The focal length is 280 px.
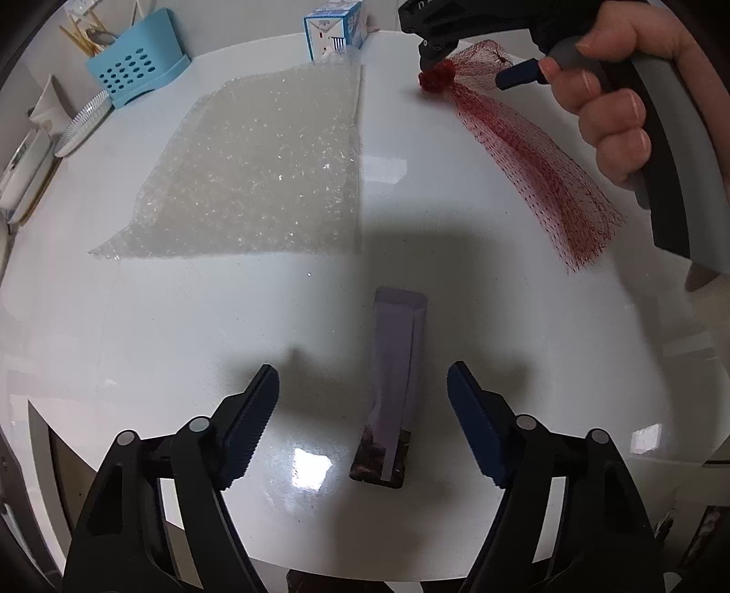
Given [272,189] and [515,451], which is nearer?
[515,451]

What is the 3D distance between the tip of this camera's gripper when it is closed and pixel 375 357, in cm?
1.3

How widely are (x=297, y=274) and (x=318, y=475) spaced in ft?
0.36

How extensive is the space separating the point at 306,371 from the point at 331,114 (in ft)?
0.64

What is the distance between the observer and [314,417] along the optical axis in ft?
0.44

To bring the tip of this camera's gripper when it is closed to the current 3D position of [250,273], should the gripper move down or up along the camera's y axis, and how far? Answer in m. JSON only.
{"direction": "up", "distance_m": 0.050}

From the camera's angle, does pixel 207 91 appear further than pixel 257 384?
Yes

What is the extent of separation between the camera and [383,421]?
125mm

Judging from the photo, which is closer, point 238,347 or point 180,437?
point 180,437

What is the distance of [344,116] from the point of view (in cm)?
18.9

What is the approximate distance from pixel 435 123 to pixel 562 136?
140 mm

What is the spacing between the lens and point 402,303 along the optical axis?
0.486ft

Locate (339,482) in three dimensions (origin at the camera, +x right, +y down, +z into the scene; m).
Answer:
(-0.012, 0.095, 0.124)

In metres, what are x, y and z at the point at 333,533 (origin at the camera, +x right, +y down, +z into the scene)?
(-0.016, 0.129, 0.116)

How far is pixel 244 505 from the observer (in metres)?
0.12

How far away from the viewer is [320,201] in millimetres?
167

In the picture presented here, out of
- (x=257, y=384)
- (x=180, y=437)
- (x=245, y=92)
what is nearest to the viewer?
(x=180, y=437)

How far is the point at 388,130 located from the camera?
7.26 inches

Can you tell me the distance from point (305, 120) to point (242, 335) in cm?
17.1

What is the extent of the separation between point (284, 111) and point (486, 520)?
0.33m

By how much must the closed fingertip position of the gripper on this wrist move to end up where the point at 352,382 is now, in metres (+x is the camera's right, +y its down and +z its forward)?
(-0.005, 0.007, 0.008)

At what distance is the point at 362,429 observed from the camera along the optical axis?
0.433 feet

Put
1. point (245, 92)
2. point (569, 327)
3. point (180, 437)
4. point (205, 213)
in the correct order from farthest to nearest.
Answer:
point (245, 92) > point (205, 213) > point (569, 327) > point (180, 437)

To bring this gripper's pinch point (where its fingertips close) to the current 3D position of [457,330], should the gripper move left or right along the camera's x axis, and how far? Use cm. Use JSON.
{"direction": "right", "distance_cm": 5.1}

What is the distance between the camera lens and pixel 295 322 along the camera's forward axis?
0.484 feet

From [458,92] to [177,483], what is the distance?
287 millimetres

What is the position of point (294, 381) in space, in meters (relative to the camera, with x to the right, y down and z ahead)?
(-0.035, 0.042, 0.139)
